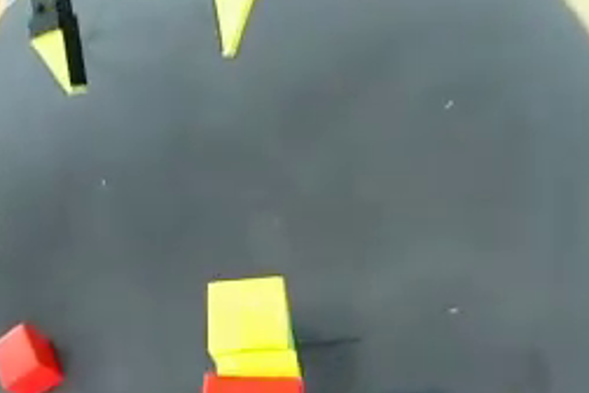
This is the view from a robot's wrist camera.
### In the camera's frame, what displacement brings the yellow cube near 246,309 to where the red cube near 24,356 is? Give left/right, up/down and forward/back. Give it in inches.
5.7 left, then 1.4 down, then 1.6 forward

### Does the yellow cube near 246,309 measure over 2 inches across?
No.

